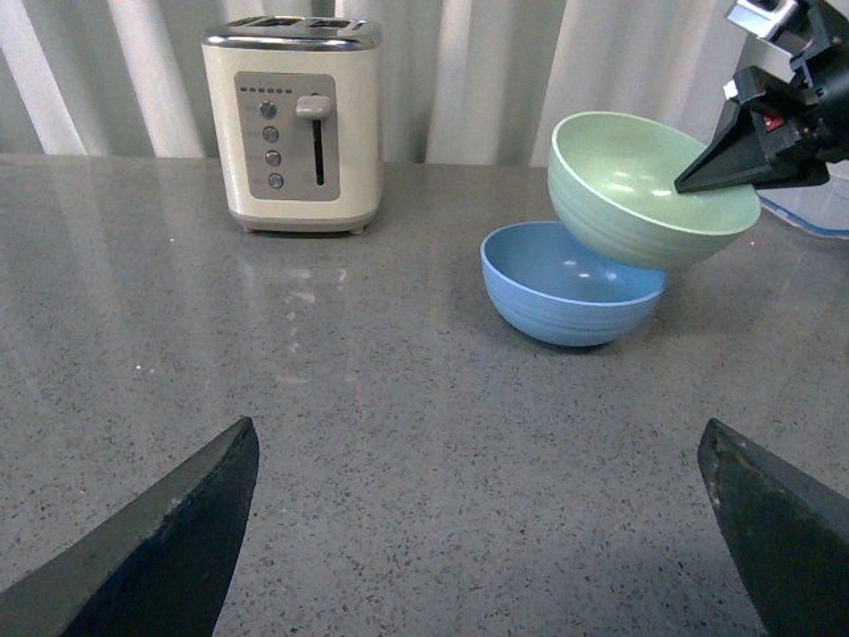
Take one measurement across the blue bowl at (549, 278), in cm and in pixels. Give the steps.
Actual size ≈ 12.4 cm
Edge pixels: (480, 249), (639, 324)
Size in pixels = √((639 - 480)² + (324 - 249)²) = 176 px
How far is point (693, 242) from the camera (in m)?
0.313
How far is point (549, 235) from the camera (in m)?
0.443
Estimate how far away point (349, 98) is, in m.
0.449
